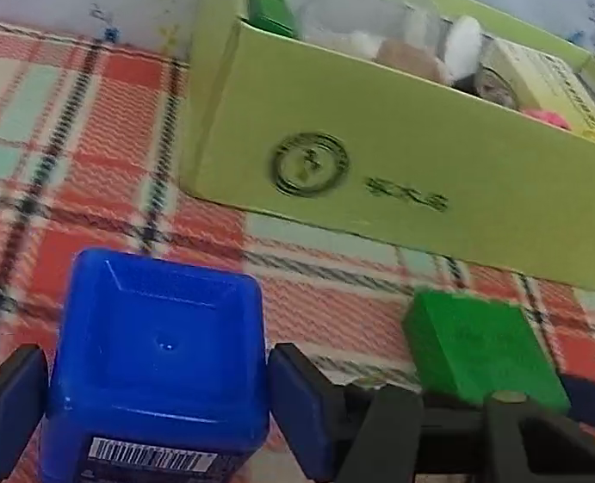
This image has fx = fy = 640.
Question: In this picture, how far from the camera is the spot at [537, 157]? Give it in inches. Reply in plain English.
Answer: The spot at [537, 157] sits 11 inches from the camera.

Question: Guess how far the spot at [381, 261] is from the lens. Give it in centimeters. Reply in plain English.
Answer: Along the camera's viewing axis, the spot at [381, 261] is 31 centimeters out.

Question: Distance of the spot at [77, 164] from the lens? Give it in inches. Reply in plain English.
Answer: Relative to the camera, the spot at [77, 164] sits at a depth of 11 inches.

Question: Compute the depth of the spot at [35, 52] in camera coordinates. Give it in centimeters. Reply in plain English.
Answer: Seen from the camera, the spot at [35, 52] lies at a depth of 33 centimeters.

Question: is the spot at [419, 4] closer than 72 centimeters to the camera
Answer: yes

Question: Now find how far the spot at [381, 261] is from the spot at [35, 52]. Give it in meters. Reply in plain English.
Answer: The 3D distance between the spot at [35, 52] and the spot at [381, 261] comes to 0.22 meters.

